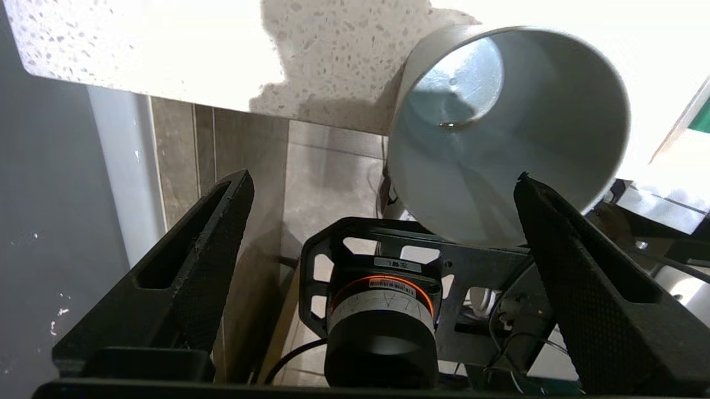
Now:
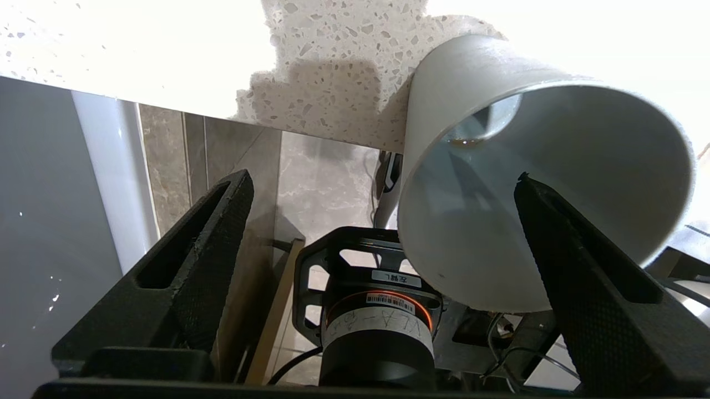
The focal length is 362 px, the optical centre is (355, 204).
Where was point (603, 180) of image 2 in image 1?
[568, 133]
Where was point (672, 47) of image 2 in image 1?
[633, 32]
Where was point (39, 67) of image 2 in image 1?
[74, 67]
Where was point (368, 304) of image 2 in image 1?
[371, 288]
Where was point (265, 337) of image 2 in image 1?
[271, 353]
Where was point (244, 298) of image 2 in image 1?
[251, 314]
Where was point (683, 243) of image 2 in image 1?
[664, 216]
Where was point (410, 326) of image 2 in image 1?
[411, 307]
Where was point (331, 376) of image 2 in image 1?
[336, 352]
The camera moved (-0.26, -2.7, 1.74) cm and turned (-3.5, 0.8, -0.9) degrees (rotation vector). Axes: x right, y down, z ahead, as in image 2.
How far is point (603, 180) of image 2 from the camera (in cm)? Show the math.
Same point in image 1: (568, 133)
Lens distortion: small
With the camera's turn undone = (568, 133) rotated by (3.5, -0.8, 0.9) degrees = (565, 114)
Disparity in y = 114 - 180 = -66 px
Pixels from centre = 114 - 204 = -90 px
Depth = (focal length * move down - pixels from centre * move ahead) / disparity = (362 * (-2.7) - (-90) * 1.74) / (-66) = (-977.4 - (-156.6)) / (-66) = -820.8 / (-66) = 12.4 cm
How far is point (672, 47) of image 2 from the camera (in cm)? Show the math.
Same point in image 1: (633, 32)
Lens distortion: small
With the camera's turn undone = (633, 32) rotated by (3.5, -0.8, 0.9) degrees = (636, 11)
Disparity in x = 636 - 672 = -36 px
Pixels from centre = 636 - 355 = 281 px
Depth = (focal length * move right - pixels from centre * move ahead) / disparity = (362 * (-0.26) - 281 * 1.74) / (-36) = (-94.12 - 488.94) / (-36) = -583.06 / (-36) = 16.2 cm
